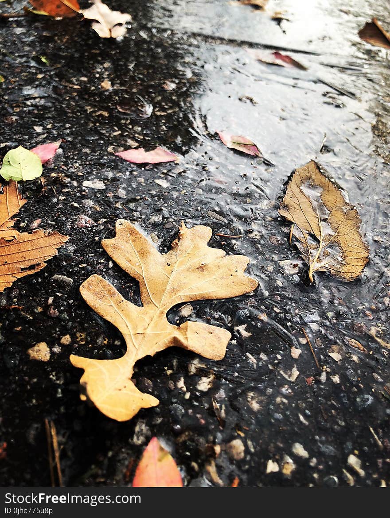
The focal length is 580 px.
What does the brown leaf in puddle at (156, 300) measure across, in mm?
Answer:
I'd put it at 78 mm.
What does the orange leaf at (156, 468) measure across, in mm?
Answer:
I'd put it at 19 mm.
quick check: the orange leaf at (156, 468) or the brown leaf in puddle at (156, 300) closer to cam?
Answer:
I'd say the orange leaf.
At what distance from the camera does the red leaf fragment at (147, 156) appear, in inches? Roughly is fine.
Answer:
Its depth is about 15 in.
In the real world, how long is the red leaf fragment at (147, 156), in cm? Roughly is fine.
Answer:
Around 4 cm long.
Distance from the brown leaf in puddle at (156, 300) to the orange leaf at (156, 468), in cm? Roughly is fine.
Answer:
Around 8 cm, point to point.
